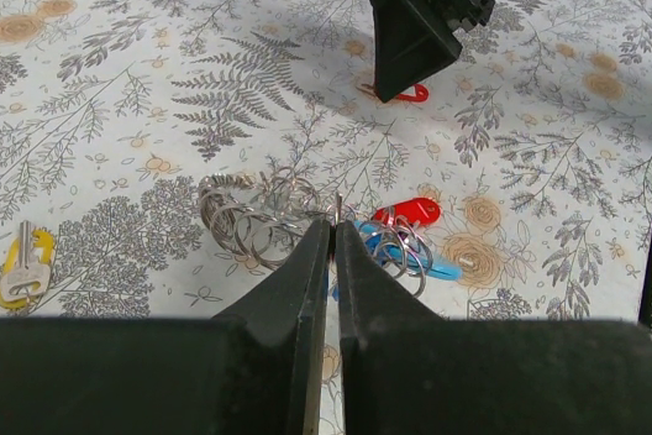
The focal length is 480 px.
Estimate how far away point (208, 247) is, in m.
0.29
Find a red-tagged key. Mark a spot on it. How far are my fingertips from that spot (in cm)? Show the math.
Where the fingertips would meet: at (330, 229), depth ≈ 14.9 cm
Red-tagged key: at (422, 211), depth ≈ 32.6 cm
Forward = object depth - fingertip depth = 32.6 - 14.9 = 17.7 cm
Right of the fingertips ≈ 5.8 cm
Down from the fingertips ≈ 1.0 cm
Total distance = sqrt(forward^2 + right^2 + down^2) = sqrt(17.7^2 + 5.8^2 + 1.0^2) = 18.7 cm
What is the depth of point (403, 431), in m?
0.03
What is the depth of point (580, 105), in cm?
43.2
